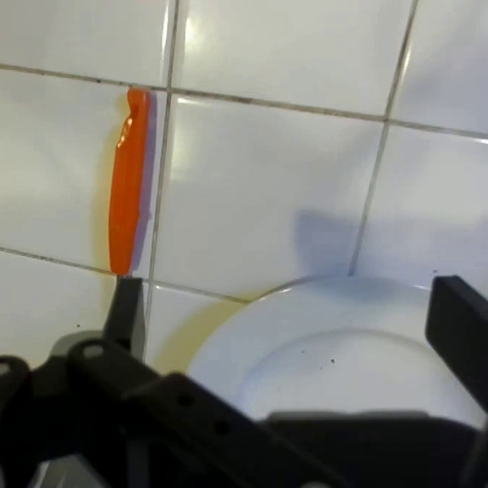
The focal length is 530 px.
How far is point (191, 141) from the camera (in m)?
0.289
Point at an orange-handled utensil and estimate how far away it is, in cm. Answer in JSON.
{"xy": [131, 145], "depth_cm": 29.5}
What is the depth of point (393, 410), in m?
0.293
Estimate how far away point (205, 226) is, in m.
0.303
